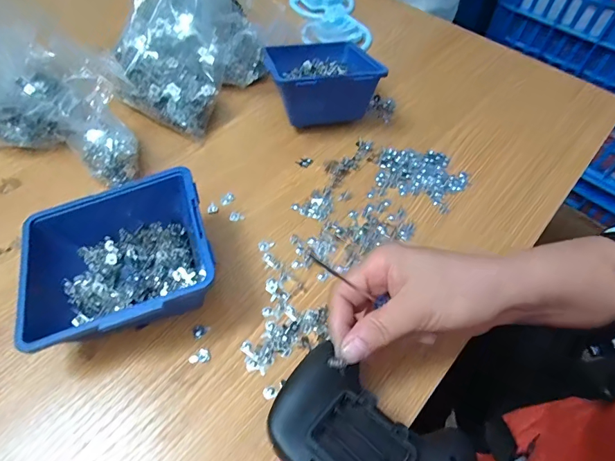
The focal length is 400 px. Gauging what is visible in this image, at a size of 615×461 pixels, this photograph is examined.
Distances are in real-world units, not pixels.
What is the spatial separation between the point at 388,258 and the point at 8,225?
355 millimetres

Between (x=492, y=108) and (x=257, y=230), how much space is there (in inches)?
14.08

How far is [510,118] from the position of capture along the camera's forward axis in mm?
512

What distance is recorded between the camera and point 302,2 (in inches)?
25.35

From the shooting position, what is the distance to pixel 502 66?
57.5cm

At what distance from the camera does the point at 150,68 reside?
1.468 feet

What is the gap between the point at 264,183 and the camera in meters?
0.425

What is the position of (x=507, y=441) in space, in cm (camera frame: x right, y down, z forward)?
(17.7, 18.6, 35.0)

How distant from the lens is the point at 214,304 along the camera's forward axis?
13.30 inches

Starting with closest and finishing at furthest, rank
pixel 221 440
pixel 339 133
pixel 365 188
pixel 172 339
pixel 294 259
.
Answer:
pixel 221 440, pixel 172 339, pixel 294 259, pixel 365 188, pixel 339 133

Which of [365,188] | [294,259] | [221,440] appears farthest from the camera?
[365,188]

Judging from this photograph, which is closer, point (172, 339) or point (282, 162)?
point (172, 339)

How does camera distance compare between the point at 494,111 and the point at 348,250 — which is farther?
the point at 494,111

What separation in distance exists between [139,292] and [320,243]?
163 mm

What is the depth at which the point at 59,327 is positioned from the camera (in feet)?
0.976

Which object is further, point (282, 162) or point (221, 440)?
point (282, 162)

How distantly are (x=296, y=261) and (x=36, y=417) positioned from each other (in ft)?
0.741

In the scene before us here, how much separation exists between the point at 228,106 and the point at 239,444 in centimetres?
37.2

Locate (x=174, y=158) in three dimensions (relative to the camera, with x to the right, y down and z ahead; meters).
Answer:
(-0.145, -0.079, 0.436)

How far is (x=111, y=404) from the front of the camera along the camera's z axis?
0.948 feet

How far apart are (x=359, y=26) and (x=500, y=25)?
458mm

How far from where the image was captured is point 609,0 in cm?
72.8

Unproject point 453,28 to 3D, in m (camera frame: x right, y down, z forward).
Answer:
(0.239, -0.332, 0.650)
